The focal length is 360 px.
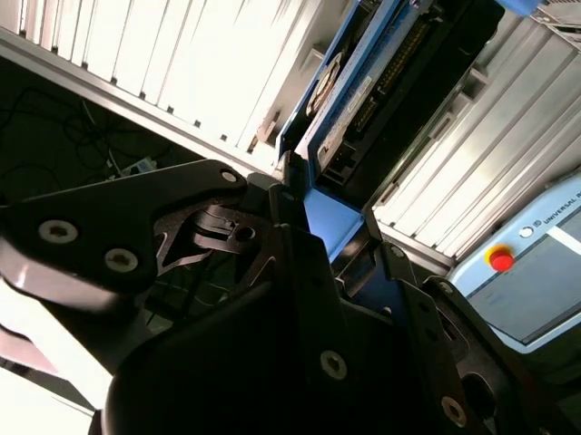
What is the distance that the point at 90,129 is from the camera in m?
1.37

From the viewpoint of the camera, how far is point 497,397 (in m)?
0.09

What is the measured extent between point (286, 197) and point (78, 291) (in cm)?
6.7

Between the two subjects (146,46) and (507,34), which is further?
(146,46)

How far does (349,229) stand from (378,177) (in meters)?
0.02

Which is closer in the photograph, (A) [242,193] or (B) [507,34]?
(A) [242,193]

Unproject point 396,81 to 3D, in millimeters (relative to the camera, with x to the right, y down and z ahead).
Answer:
(37, -46, 122)

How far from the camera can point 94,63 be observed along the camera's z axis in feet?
1.50

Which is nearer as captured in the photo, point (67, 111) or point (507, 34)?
point (507, 34)

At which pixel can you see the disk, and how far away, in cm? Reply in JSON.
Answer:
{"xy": [399, 82], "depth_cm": 12.2}

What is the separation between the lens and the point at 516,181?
495mm

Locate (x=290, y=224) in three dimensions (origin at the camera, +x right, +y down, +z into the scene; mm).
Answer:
(0, 2, 105)

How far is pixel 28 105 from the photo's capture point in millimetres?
1341

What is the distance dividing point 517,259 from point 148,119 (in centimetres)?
56.4

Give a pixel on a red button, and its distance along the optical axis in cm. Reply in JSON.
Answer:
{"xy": [499, 259], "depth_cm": 50.0}

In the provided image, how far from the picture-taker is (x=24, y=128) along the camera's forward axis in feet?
4.54

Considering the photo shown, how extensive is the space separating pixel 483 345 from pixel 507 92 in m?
0.44

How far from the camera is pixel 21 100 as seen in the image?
4.372ft

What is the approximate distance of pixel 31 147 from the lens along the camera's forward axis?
1417mm
